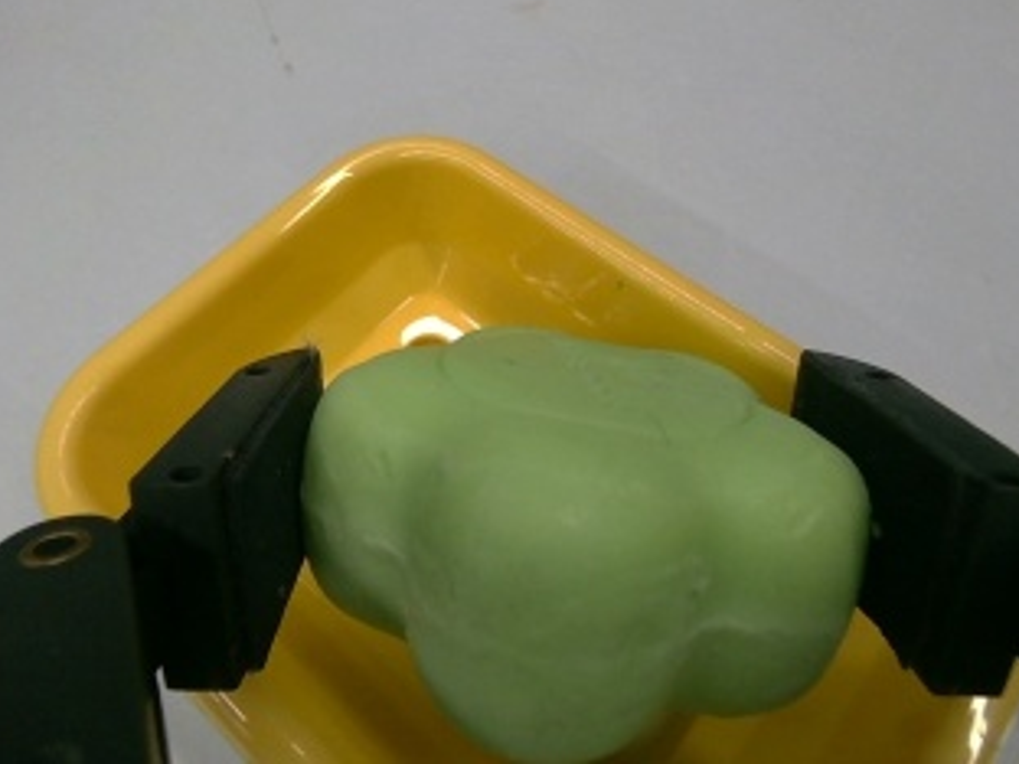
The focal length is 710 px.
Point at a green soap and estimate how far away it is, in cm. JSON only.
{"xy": [586, 524], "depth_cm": 6.2}
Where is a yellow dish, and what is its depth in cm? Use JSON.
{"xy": [422, 249], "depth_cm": 14.2}
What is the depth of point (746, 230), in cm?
16.4
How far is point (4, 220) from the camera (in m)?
0.172
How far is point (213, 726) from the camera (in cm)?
11.7
